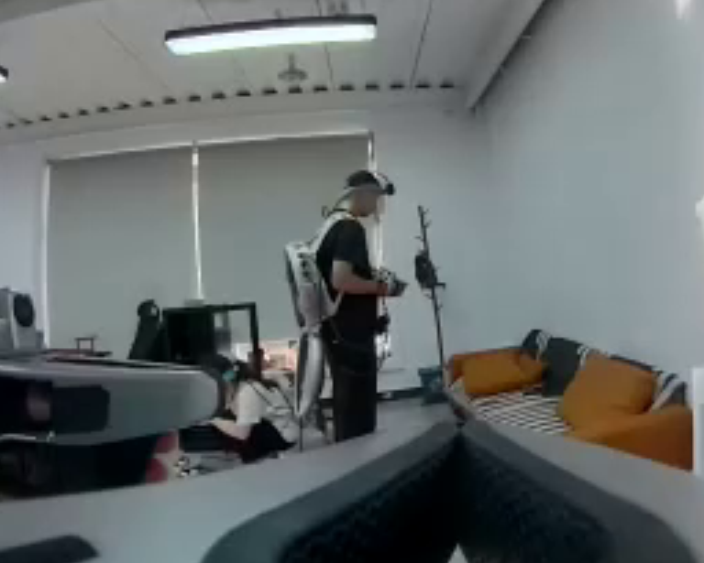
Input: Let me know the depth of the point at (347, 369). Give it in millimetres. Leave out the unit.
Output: 2316
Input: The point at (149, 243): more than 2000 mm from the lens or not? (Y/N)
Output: Y
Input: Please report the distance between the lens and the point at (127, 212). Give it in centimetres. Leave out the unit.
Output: 387.2
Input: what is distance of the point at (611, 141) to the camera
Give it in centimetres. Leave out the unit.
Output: 159.2
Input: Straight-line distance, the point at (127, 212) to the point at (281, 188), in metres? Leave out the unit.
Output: 1.489
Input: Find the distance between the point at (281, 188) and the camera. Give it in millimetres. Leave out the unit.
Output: 3844
